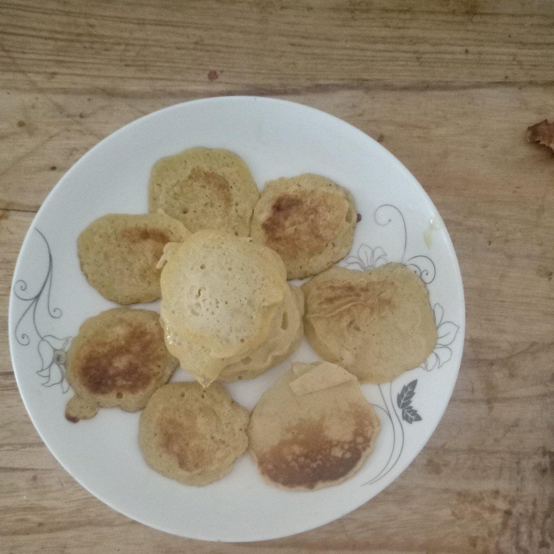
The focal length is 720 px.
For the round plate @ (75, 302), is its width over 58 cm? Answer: no
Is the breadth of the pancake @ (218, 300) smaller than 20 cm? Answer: yes
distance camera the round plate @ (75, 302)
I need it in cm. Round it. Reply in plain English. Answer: Looking through the camera, the round plate @ (75, 302) is about 43 cm away.
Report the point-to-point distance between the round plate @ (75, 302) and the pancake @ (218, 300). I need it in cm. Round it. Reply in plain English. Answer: The distance separating the round plate @ (75, 302) and the pancake @ (218, 300) is roughly 10 cm.
